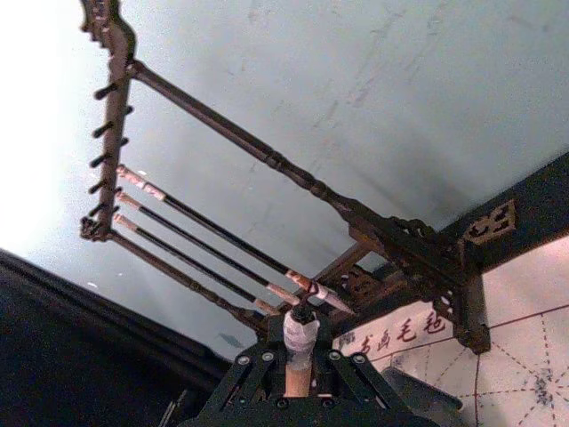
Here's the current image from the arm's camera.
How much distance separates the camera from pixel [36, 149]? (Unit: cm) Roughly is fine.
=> 58
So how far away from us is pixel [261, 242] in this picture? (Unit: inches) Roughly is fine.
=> 22
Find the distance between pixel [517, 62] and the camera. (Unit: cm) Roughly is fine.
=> 26
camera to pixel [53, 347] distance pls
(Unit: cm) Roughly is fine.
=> 91
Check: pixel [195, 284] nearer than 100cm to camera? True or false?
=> True.
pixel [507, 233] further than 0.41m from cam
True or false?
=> False.
